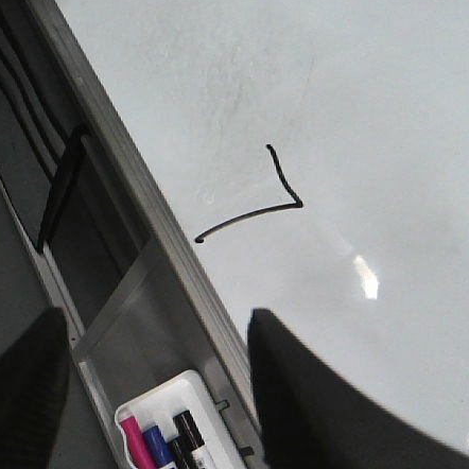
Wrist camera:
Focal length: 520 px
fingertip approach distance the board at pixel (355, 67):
9.0 inches.
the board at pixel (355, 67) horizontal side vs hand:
Right.
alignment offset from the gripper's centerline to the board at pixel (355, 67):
4.6 inches right and 1.4 inches up.
